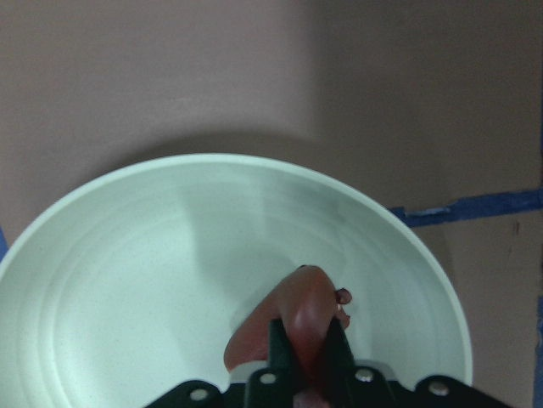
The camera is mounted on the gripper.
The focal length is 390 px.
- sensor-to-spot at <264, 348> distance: 5.6 in.
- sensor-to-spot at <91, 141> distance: 6.2 in.
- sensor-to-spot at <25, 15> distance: 5.7 in.
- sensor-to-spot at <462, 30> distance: 5.7 in.
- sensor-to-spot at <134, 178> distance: 5.3 in.
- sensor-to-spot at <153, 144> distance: 6.2 in.
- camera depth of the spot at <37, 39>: 5.8 in.
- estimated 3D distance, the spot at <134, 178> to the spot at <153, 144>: 1.1 in.
